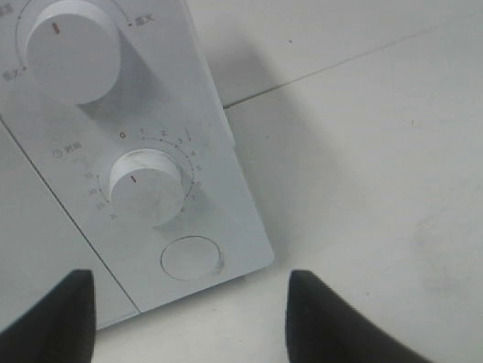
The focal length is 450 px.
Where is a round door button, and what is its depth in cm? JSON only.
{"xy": [194, 257], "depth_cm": 26.7}
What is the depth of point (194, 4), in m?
0.847
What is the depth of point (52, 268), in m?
0.260
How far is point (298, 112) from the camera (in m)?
0.443
